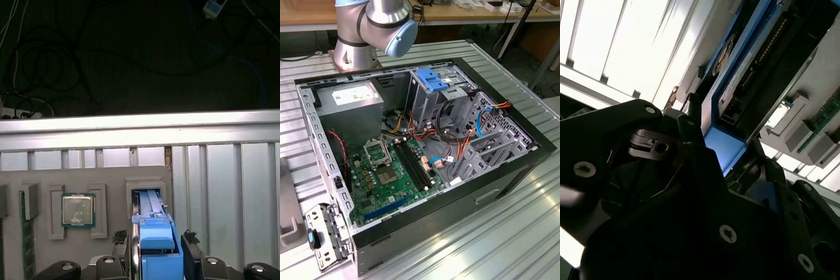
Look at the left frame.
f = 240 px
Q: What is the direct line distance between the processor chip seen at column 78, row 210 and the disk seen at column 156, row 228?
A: 0.154 meters
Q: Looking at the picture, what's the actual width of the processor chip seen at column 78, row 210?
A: 0.036 meters
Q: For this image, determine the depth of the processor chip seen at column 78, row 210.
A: 0.259 meters
